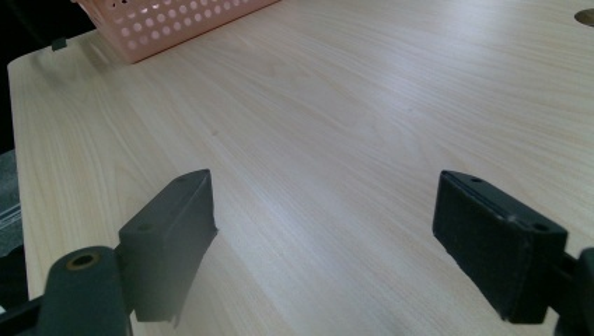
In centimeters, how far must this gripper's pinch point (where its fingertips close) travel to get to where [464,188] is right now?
4.7

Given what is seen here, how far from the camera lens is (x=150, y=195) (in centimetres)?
22.0

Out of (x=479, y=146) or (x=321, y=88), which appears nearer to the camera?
(x=479, y=146)

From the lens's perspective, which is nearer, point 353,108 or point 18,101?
point 353,108

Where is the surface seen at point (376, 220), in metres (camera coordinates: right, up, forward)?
(0.047, -0.031, 0.180)

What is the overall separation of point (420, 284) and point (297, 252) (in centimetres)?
6.6

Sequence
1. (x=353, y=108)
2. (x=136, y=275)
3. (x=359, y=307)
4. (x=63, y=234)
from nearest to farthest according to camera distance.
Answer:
(x=136, y=275) → (x=359, y=307) → (x=63, y=234) → (x=353, y=108)

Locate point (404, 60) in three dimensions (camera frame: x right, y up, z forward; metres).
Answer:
(0.105, 0.104, 0.295)

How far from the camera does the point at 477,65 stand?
0.273 m

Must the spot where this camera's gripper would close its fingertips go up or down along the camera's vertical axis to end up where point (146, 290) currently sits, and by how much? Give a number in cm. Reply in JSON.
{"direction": "down", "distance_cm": 2.0}

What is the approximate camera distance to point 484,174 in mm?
191

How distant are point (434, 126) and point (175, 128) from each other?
217mm

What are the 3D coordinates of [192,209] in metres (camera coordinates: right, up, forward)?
(-0.028, -0.011, 0.081)

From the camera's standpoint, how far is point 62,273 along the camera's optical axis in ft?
0.186

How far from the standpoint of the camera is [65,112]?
1.053 feet

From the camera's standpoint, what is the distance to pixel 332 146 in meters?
0.228

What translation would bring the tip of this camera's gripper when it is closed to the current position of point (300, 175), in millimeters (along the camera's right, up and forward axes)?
(-6, 1, 100)

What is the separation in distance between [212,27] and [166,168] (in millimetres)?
265

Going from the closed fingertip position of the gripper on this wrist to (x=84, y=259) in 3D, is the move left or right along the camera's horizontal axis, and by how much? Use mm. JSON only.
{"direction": "left", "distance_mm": 52}

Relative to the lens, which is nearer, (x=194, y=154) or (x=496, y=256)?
(x=496, y=256)

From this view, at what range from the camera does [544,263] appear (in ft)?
0.212

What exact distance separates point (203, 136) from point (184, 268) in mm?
197

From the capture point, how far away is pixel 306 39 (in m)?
0.357

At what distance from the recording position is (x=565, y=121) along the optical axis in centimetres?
21.3

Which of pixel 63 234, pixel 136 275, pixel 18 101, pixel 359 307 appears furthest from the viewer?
pixel 18 101

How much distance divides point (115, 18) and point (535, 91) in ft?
1.383

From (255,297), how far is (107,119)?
24.7 centimetres
